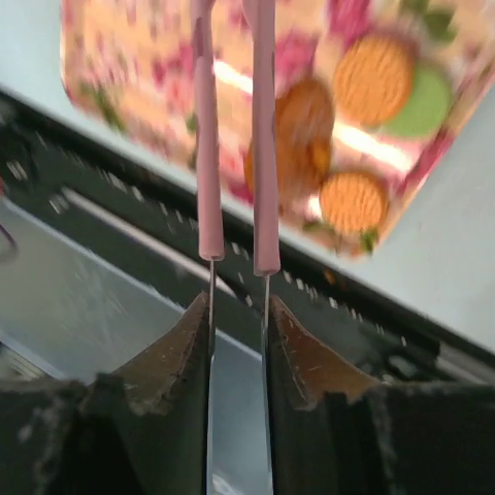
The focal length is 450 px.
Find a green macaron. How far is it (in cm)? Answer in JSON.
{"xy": [420, 119], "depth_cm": 26.5}
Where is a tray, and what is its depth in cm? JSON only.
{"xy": [125, 36], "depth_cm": 34.0}
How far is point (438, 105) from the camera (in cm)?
25.8
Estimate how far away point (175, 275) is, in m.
0.47
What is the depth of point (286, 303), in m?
0.42
